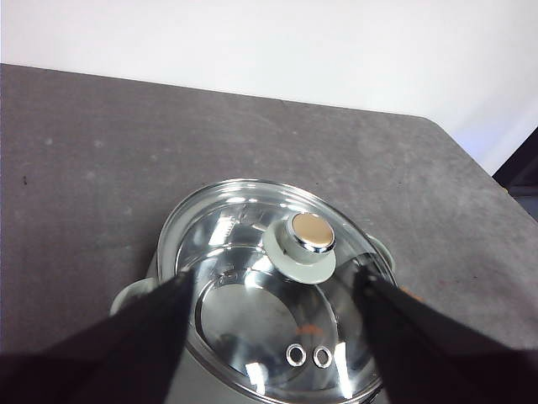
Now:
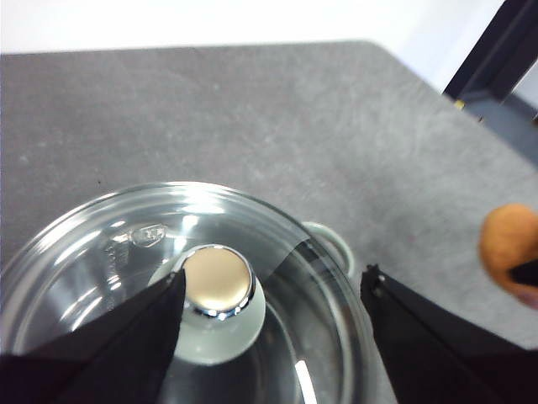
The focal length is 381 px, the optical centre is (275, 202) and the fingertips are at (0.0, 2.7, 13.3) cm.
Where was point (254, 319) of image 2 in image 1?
[324, 268]
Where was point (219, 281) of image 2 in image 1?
[312, 233]
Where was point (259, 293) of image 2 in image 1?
[332, 253]
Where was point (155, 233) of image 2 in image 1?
[258, 217]
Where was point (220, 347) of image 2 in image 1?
[303, 273]
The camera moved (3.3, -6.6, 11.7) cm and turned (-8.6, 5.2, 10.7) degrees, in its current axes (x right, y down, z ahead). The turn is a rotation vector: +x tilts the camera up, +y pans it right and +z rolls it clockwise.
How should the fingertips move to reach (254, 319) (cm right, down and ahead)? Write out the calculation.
Match in image 1: (324, 268)
Lens distortion: small
Corrected for the turn = (324, 268) rotated by (8.6, -5.2, -10.7) degrees = (295, 203)
Parallax in y = 203 - 319 = -116 px
Pixels from centre = 203 - 202 = 1 px
Depth = (focal length · move down - pixels from centre · move ahead) / parallax = (381 · (-6.6) - 1 · 11.7) / (-116) = (-2514.6 - 11.7) / (-116) = -2526.3 / (-116) = 21.8 cm
Right of the camera = (x - centre x) · depth / focal length = (254 - 275) · 21.8 / 381 = -1.2 cm
Down from the camera = (y - centre y) · depth / focal length = (319 - 202) · 21.8 / 381 = 6.7 cm
Offset = (right, down, depth) - fingertips = (-1.2, 6.7, 21.8) - (0.0, 2.7, 13.3) = (-1.2, 4.0, 8.5) cm
Would the fingertips close on that exact spot? no
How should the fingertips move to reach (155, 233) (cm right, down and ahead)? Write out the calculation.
Match in image 1: (258, 217)
Lens distortion: small
Corrected for the turn = (258, 217) rotated by (8.6, -5.2, -10.7) degrees = (221, 166)
Parallax in y = 166 - 233 = -67 px
Pixels from centre = 166 - 202 = -36 px
Depth = (focal length · move down - pixels from centre · move ahead) / parallax = (381 · (-6.6) - (-36) · 11.7) / (-67) = (-2514.6 - (-421.2)) / (-67) = -2093.4 / (-67) = 31.2 cm
Right of the camera = (x - centre x) · depth / focal length = (155 - 275) · 31.2 / 381 = -9.8 cm
Down from the camera = (y - centre y) · depth / focal length = (233 - 202) · 31.2 / 381 = 2.5 cm
Offset = (right, down, depth) - fingertips = (-9.8, 2.5, 31.2) - (0.0, 2.7, 13.3) = (-9.8, -0.2, 17.9) cm
Would the fingertips close on that exact spot? no
